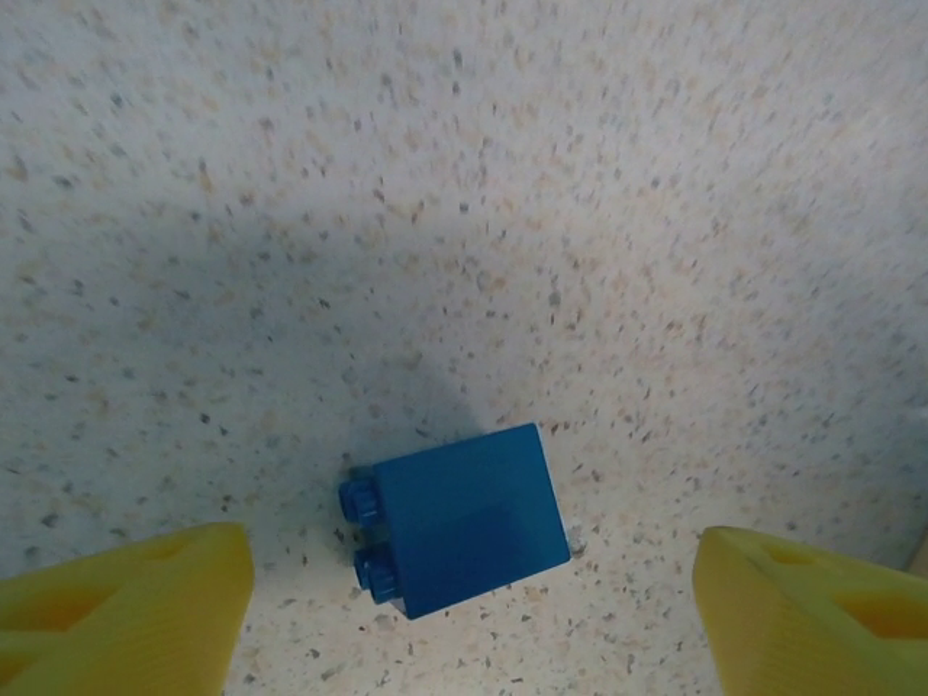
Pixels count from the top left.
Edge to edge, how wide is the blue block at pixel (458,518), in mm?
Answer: around 31 mm
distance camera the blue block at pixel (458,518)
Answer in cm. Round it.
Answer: around 12 cm
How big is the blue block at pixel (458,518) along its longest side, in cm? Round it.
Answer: around 5 cm
